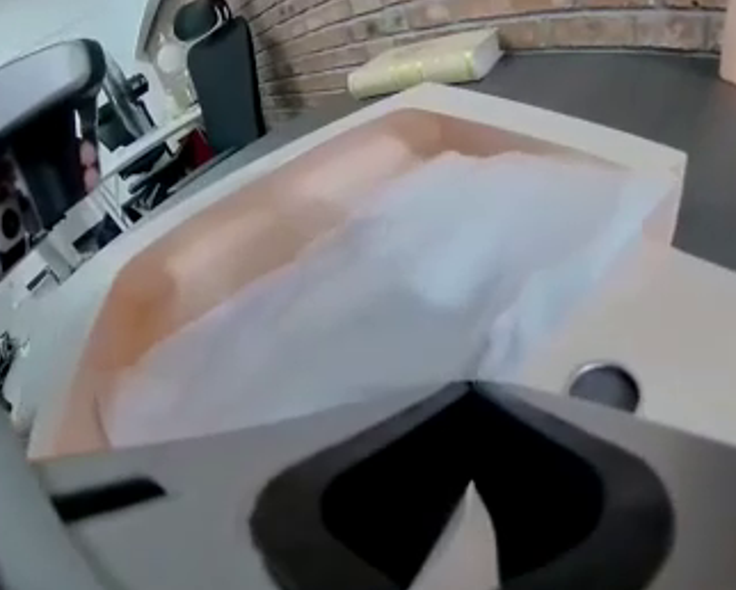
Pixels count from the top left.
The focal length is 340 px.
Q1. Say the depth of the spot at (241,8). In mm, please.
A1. roughly 1035 millimeters

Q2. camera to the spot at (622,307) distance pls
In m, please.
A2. roughly 0.13 meters

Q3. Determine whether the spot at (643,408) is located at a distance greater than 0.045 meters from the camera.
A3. yes

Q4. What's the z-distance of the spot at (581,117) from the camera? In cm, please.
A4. roughly 25 centimeters

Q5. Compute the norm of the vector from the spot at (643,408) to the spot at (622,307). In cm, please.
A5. roughly 5 centimeters

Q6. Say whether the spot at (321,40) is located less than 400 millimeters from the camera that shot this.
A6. no

